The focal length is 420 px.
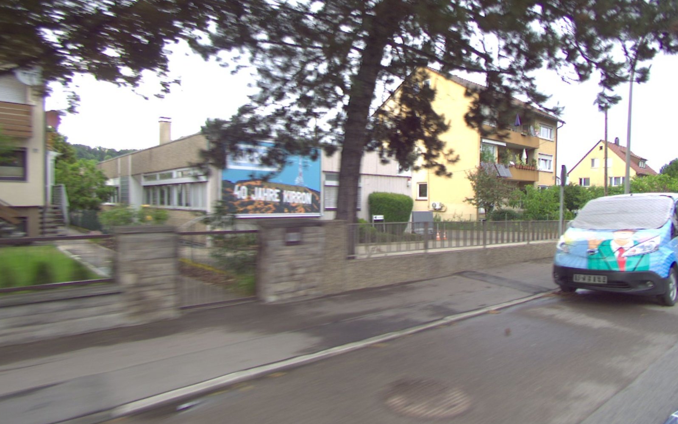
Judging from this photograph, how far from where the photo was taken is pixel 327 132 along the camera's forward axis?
12.0m

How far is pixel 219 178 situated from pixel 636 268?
14.5m

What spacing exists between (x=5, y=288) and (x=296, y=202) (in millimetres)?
15076

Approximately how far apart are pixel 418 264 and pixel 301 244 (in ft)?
9.38

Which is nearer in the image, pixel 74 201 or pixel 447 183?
pixel 74 201

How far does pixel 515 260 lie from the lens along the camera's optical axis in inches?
421

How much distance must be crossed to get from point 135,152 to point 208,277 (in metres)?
19.9

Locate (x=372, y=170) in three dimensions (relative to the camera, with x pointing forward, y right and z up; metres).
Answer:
(22.66, 1.82, 2.17)

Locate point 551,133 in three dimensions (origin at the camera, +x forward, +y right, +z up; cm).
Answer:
(3827, 1958, 695)

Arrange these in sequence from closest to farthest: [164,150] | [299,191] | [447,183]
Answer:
[299,191] < [164,150] < [447,183]

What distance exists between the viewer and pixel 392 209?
71.1 ft

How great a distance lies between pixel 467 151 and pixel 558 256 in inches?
940

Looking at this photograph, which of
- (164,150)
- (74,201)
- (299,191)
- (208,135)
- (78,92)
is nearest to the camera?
(208,135)

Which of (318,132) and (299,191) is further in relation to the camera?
(299,191)

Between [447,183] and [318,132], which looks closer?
[318,132]

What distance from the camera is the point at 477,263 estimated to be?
9.54 m

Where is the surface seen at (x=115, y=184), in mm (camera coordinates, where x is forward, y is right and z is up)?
(29442, -15506, 1861)

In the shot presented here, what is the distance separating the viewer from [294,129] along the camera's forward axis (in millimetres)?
10645

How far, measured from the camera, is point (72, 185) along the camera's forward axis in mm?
28865

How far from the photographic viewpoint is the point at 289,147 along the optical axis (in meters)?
10.8

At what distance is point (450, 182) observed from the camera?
31229 millimetres

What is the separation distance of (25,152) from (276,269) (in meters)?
14.9

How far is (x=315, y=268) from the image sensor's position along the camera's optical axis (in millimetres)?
6640
